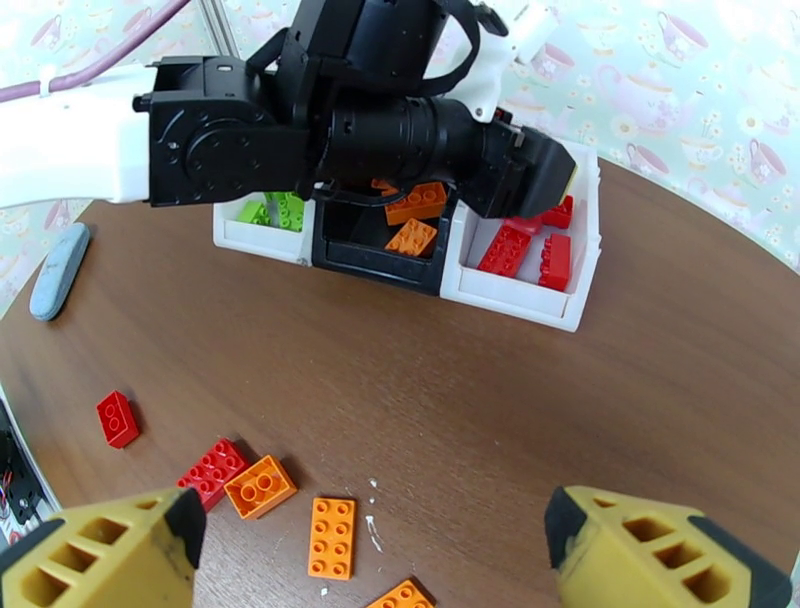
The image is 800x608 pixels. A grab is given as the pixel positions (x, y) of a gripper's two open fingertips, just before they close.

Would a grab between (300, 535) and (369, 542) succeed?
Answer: Yes

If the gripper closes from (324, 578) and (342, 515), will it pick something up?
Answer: No

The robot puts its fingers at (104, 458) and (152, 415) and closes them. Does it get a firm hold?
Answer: Yes

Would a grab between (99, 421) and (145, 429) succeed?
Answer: Yes

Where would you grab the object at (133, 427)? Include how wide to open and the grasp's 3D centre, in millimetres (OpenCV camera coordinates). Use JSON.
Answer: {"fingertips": [[105, 393], [130, 462]], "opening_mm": 88, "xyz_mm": [-269, 118, 340]}

